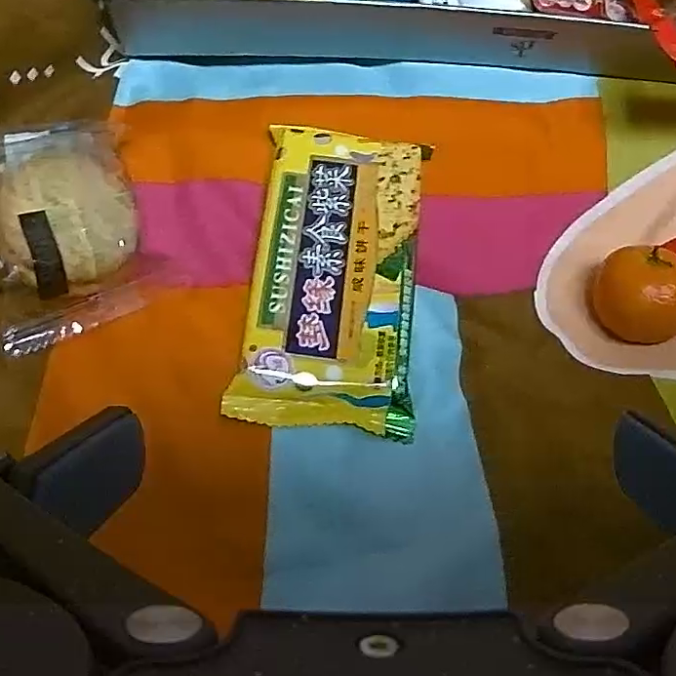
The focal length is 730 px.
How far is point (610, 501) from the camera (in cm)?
19.1
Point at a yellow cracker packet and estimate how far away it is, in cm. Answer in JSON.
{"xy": [330, 316], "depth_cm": 22.5}
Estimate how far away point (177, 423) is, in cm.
20.3
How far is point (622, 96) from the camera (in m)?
0.289
